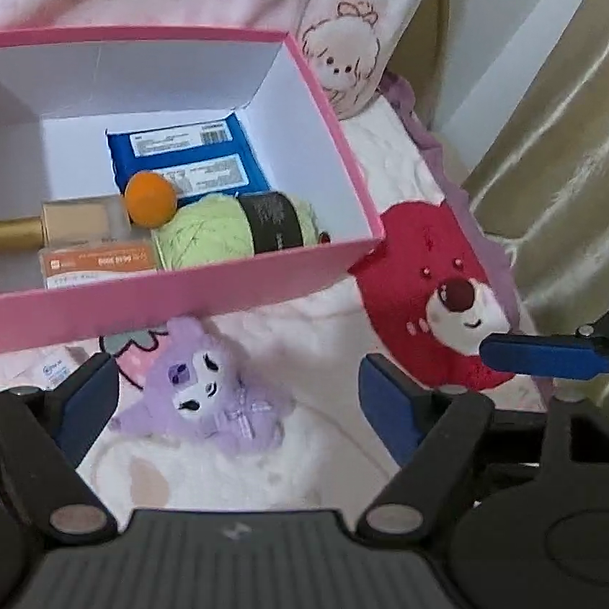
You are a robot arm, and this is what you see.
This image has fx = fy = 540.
Relative to the orange ball, is the camera's pointing error a leftward one? Answer in JSON.
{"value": "no"}

Picture this frame reflected across its horizontal center line. On which side of the gold-capped bottle near column 55, row 226, right or left, does the orange ball land? Answer in JSON.
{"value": "right"}

Rotate the picture 90 degrees clockwise: which edge, top or bottom, is the purple plush toy now closer to? Answer in JSON.
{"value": "top"}

Which way, left or right, is the wrong direction to pan the camera to centre the purple plush toy? Answer in JSON.
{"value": "right"}

